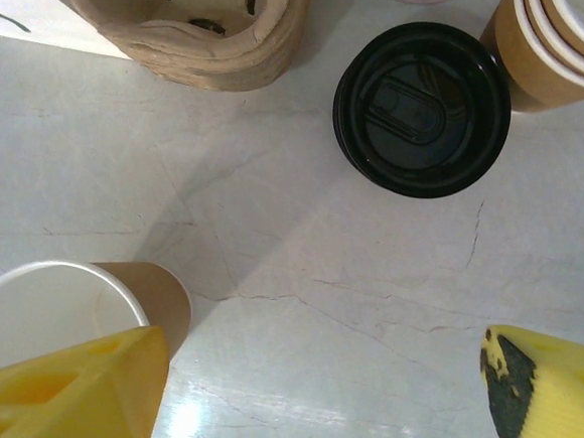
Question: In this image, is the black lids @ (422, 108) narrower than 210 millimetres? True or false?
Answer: True

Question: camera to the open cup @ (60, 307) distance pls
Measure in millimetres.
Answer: 222 millimetres

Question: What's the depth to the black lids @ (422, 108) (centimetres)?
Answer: 22.5 centimetres

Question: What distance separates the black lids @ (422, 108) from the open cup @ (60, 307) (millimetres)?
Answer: 234 millimetres

